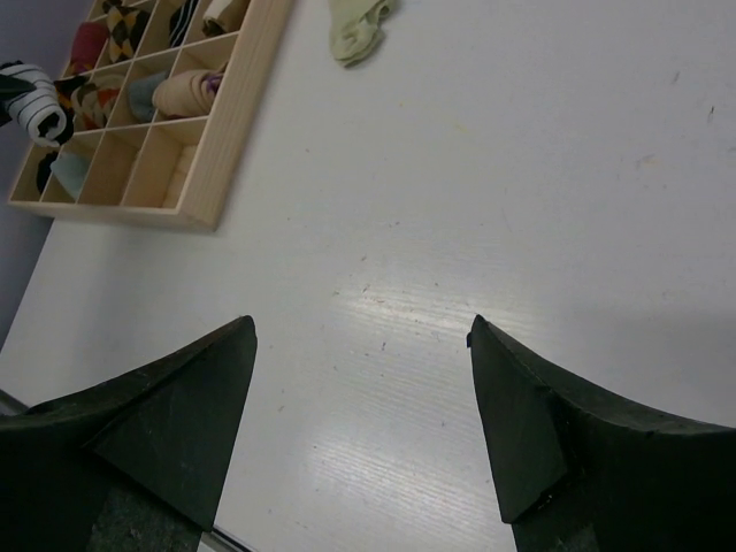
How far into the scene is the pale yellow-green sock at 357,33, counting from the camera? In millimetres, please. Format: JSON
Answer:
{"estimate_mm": 451}
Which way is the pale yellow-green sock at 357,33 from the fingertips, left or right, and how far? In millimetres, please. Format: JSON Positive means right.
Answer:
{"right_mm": -18}
